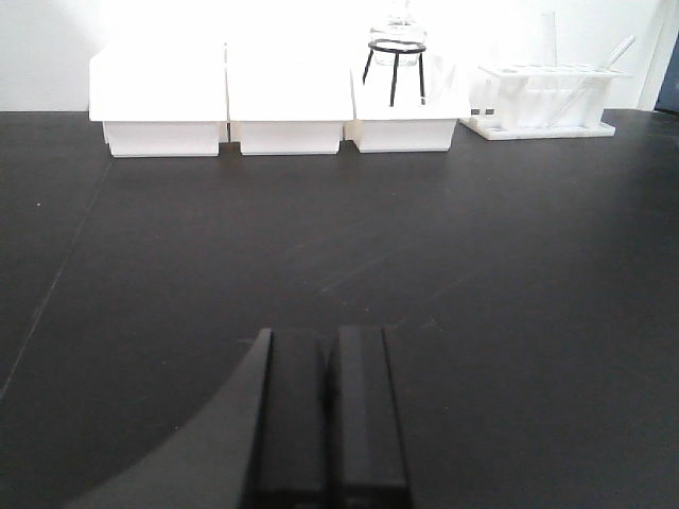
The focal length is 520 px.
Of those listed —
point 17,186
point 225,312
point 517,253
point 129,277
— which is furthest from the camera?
point 17,186

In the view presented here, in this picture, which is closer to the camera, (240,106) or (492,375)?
(492,375)

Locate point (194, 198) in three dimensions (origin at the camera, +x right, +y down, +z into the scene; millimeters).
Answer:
(-138, -33, 551)

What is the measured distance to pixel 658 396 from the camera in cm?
32.9

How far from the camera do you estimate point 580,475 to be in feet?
0.905

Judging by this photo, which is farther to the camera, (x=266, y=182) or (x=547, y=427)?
(x=266, y=182)

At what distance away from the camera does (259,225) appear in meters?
0.506

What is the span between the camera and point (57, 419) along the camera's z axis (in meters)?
0.291

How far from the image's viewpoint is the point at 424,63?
75.6 cm

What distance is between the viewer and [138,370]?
0.327 meters

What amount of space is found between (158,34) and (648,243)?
2.250 ft

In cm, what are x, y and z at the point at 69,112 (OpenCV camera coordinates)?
(-38.3, -17.5, 78.9)

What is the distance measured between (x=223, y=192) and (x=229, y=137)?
0.468ft

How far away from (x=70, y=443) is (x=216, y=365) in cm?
9.0

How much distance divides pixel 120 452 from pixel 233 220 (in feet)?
0.885

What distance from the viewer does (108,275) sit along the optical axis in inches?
16.48

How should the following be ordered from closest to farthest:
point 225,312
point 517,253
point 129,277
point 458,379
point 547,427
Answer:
1. point 547,427
2. point 458,379
3. point 225,312
4. point 129,277
5. point 517,253

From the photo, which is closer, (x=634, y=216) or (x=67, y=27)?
(x=634, y=216)

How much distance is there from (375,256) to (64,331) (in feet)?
0.818

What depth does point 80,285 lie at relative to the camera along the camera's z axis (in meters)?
0.403

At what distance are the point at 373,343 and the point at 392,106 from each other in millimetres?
630

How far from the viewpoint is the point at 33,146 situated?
660 millimetres

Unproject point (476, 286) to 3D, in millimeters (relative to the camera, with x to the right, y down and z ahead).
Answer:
(123, 46, 429)
